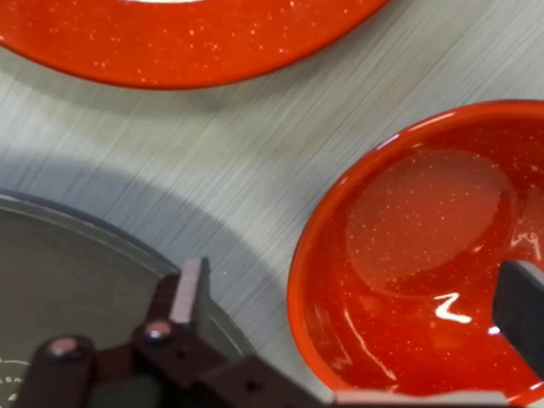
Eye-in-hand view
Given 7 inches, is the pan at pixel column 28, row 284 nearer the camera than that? No.
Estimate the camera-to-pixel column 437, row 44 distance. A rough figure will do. About 10 inches.
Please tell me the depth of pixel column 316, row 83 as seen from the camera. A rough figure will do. Looks like 10 inches.
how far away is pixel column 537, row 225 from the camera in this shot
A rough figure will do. Approximately 11 inches.
